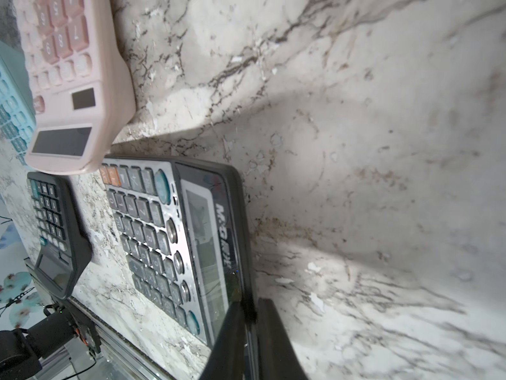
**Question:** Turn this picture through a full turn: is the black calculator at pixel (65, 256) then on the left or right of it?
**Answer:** Left

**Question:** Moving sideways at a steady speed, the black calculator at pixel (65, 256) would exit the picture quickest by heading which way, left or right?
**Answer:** Left

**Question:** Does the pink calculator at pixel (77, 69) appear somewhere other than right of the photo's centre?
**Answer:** Yes

